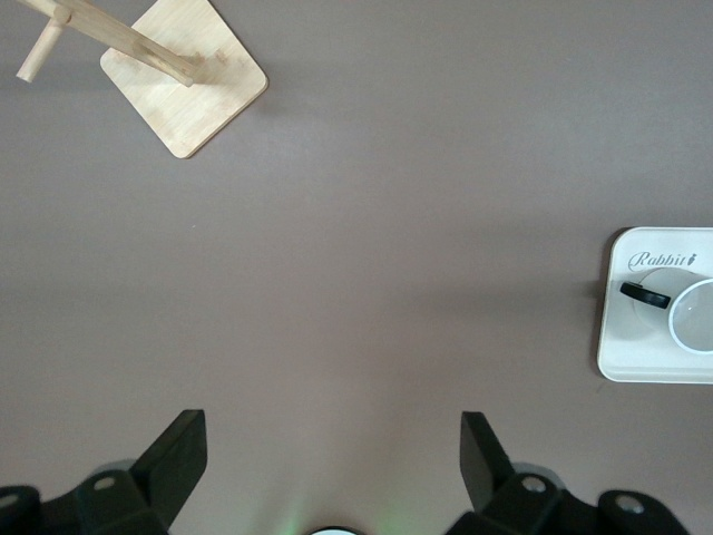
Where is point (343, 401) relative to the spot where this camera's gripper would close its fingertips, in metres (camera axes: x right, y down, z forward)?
(-0.014, 0.131, 0.481)

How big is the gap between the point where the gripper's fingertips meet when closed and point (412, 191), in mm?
452

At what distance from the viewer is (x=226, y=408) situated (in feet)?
2.150

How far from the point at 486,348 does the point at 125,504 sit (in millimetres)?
573

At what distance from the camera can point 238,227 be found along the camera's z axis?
0.595 m

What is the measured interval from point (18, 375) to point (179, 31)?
1.843 feet

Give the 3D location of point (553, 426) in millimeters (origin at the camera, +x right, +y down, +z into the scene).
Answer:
(288, 229, 639)

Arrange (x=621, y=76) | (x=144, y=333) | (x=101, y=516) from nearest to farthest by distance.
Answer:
(x=101, y=516) → (x=621, y=76) → (x=144, y=333)

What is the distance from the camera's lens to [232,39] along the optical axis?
0.536 m

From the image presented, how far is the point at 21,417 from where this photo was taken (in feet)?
2.209

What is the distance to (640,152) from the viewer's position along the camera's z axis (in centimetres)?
55.2

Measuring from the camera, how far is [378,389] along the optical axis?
63.8 cm

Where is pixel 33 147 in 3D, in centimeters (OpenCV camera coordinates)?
(-44.5, -17.0, 58.4)

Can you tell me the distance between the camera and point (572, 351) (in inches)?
24.16

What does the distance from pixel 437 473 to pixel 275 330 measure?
33.3cm

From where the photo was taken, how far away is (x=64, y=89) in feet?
1.860

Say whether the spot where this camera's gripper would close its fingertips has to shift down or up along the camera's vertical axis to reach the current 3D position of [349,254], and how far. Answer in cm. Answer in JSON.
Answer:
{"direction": "up", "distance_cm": 8.6}

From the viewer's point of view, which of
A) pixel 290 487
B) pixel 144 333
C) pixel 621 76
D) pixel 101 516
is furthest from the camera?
pixel 290 487

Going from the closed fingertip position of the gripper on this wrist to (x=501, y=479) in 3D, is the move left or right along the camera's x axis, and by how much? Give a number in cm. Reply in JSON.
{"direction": "right", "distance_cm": 4.8}

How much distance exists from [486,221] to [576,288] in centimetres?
15.9

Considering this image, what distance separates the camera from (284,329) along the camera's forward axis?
0.624 metres

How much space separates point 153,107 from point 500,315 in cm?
54.4

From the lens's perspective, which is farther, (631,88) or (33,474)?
(33,474)

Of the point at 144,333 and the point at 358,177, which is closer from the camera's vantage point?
the point at 358,177

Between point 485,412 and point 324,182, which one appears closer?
point 324,182

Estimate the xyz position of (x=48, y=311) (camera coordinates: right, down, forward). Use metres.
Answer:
(-0.462, 0.058, 0.634)

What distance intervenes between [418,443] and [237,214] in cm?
42.9
